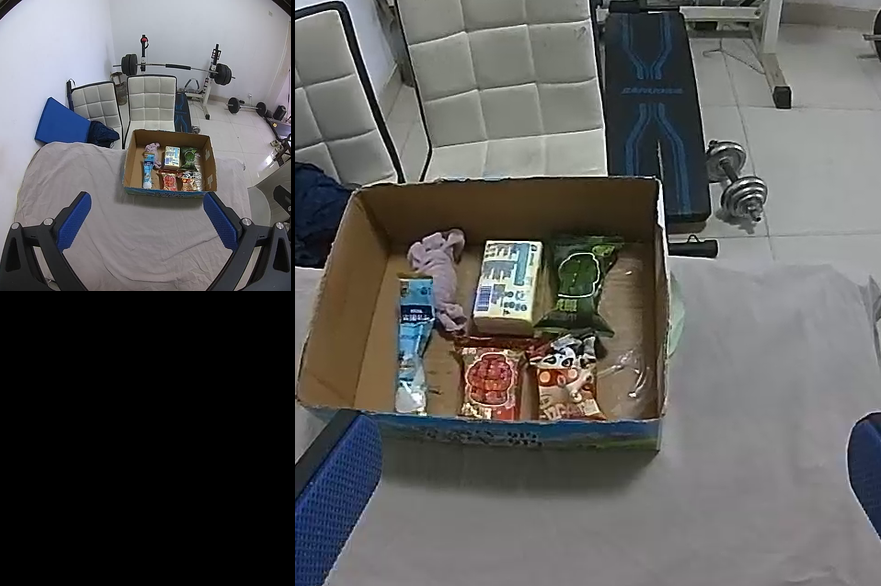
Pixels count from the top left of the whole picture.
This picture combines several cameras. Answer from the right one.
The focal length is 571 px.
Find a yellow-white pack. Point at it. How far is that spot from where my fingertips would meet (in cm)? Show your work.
Where the fingertips would meet: pixel (620, 407), depth ~ 12.9 cm
Yellow-white pack: pixel (510, 287), depth ~ 56.4 cm
Ahead = object depth - fingertip depth = 56.4 - 12.9 = 43.5 cm
Right of the fingertips ~ -10.7 cm
Down from the fingertips ~ 0.0 cm
Distance = sqrt(ahead**2 + right**2 + down**2) = sqrt(43.5**2 + (-10.7)**2 + 0.0**2) = 44.8 cm
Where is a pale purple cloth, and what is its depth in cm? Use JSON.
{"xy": [440, 264], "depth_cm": 58.7}
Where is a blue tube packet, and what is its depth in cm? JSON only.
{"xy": [412, 346], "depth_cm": 54.6}
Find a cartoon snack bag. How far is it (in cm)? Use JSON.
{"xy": [567, 379], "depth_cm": 50.9}
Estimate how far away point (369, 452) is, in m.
0.106
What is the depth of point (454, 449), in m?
0.513
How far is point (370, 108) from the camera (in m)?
1.063
